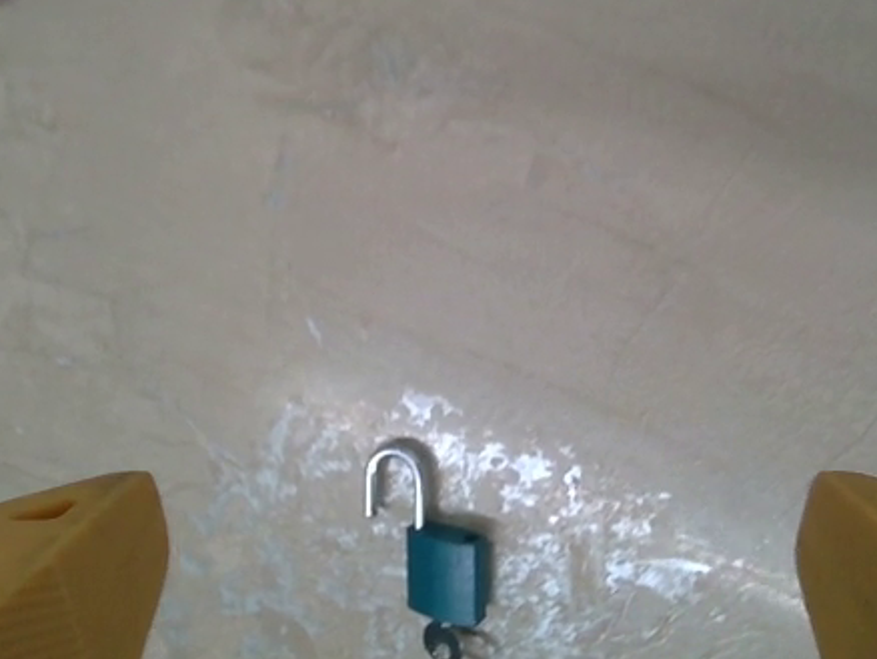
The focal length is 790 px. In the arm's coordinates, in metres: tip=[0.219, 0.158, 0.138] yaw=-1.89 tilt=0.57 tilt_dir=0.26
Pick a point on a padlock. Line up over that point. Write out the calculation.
Padlock: pixel (443, 567)
Spot straight below the gripper: (642, 347)
Gap right in the picture ~ -0.056 m
Gap up in the picture ~ -0.066 m
Picture right, in the arm's axes = (cos(yaw), sin(yaw)) = (cos(-1.89), sin(-1.89)) = (-0.314, -0.949)
Picture up, in the arm's axes = (-sin(yaw), cos(yaw)) = (0.949, -0.314)
Move = gap right * picture right + gap up * picture up = -0.056 * (-0.314, -0.949) + (-0.066) * (0.949, -0.314) = (-0.045, 0.074) m
Goal = tip + move = (0.219, 0.158) + (-0.045, 0.074) = (0.174, 0.232) m
Distance to move = sqrt((-0.045)**2 + 0.074**2) = 0.087 m
Lined up before moving (within 0.02 m)? 0.087 >= 0.02, so no
